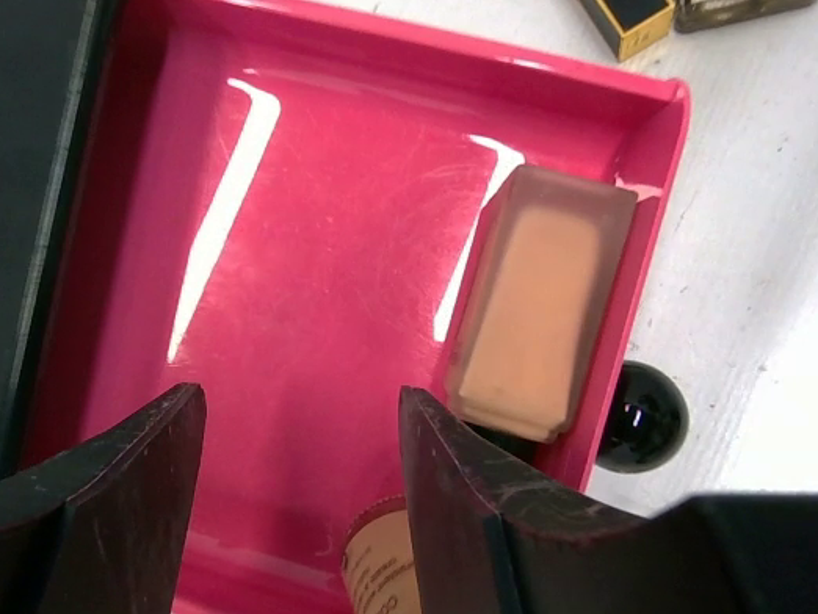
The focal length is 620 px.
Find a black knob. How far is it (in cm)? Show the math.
Pixel: (647, 420)
Edge pixels: (634, 472), (661, 374)
Apparent size = √((661 - 634)² + (472 - 374)²) = 102 px
True size ≈ 2.7 cm
Depth = focal length · true size / apparent size = 620 · 2.7 / 102 = 16.4 cm
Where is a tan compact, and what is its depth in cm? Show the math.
Pixel: (553, 227)
Edge pixels: (496, 428), (569, 175)
Apparent size = √((569 - 496)² + (428 - 175)²) = 263 px
True size ≈ 6.9 cm
Depth = focal length · true size / apparent size = 620 · 6.9 / 263 = 16.3 cm
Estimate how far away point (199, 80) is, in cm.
19.6
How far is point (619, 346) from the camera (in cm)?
14.4
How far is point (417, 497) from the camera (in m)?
0.119
